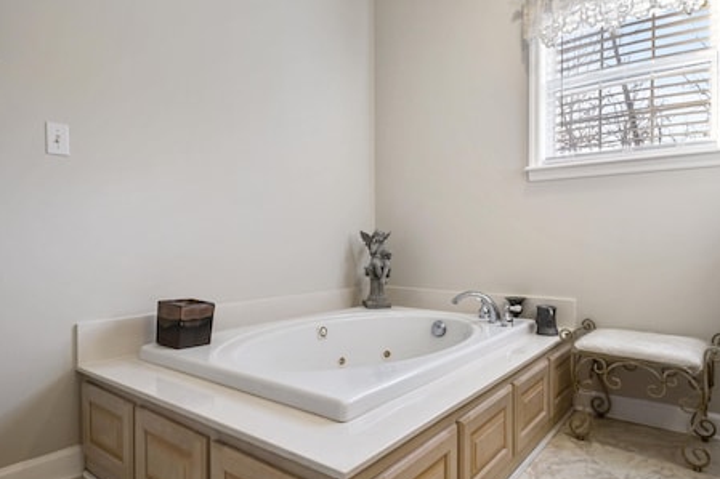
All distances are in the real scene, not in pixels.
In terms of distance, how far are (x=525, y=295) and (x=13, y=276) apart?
7.57 ft

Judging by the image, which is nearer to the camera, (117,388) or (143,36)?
(117,388)

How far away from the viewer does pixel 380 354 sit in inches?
96.3

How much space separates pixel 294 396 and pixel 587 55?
2.26 m

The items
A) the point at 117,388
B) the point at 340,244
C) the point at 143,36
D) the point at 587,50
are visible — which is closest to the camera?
the point at 117,388

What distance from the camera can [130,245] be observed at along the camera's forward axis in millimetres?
1949

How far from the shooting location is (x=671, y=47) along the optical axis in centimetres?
213

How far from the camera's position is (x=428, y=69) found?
2894 millimetres

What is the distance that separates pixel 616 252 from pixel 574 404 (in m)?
0.80

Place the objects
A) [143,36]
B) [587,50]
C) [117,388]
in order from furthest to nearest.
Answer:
[587,50] > [143,36] > [117,388]

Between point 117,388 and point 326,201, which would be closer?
point 117,388

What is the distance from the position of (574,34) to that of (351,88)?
134 centimetres

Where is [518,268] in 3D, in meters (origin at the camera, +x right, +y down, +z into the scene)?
(0.90, 0.17, 2.52)

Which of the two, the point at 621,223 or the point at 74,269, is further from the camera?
the point at 621,223

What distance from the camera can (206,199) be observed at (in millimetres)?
2210

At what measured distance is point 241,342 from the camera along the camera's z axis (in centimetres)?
190

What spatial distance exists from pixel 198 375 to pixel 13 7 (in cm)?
145

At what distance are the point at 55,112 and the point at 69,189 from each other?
29cm

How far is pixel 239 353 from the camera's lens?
1796 mm

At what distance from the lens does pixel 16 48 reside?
1680mm

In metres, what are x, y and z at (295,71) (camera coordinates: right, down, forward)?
(-0.36, -0.96, 2.64)

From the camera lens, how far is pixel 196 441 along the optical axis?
4.22ft

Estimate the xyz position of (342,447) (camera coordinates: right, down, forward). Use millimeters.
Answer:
(-39, 484, 1042)
